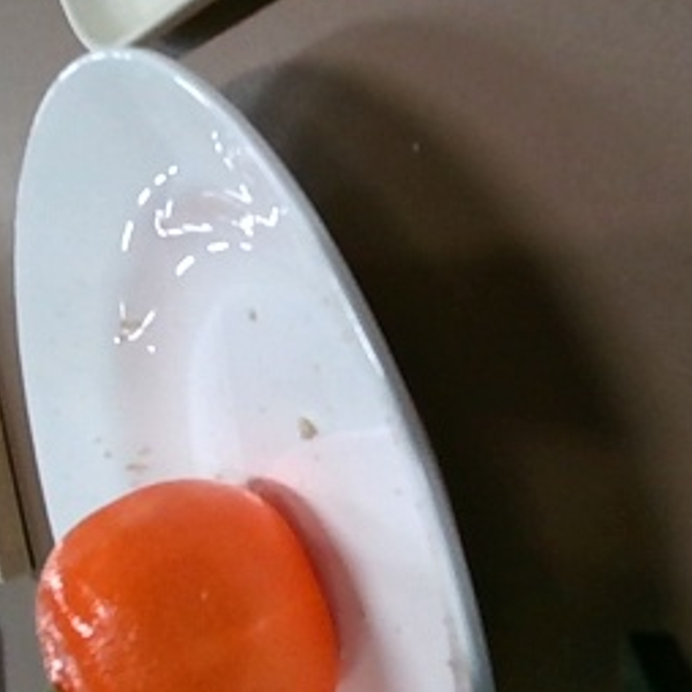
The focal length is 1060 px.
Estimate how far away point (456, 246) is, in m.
0.195
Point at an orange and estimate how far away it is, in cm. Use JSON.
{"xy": [186, 633], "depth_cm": 21.4}
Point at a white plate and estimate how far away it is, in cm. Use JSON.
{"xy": [200, 341], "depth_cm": 27.2}
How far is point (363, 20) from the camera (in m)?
0.206
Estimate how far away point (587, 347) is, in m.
0.172
